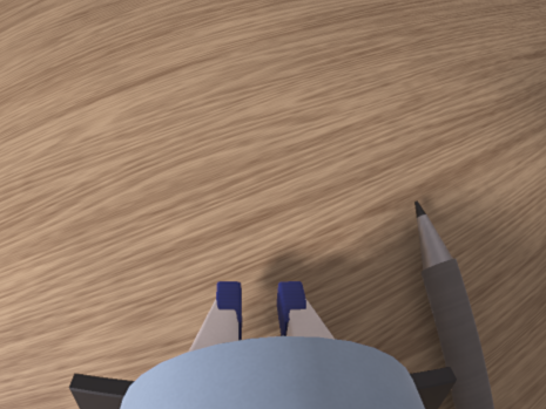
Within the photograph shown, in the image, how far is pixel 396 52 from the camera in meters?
0.215

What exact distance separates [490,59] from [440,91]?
0.223 ft

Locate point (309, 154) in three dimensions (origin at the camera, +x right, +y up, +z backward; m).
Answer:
(0.018, 0.025, -0.181)

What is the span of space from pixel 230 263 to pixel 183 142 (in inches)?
2.66

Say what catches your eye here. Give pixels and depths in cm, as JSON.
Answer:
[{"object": "marker", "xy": [459, 349], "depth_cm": 13.0}]

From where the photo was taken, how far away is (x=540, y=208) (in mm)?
174

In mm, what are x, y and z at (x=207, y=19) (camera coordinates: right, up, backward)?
(-43, 124, -221)

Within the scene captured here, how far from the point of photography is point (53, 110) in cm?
18.8

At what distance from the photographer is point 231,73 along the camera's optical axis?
0.659 feet

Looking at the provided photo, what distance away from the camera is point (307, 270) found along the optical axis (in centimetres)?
15.7

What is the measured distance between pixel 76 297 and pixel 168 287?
4.4 centimetres

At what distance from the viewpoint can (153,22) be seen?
22.0 centimetres

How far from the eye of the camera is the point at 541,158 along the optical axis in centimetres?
18.8

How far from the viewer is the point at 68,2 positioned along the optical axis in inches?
9.19
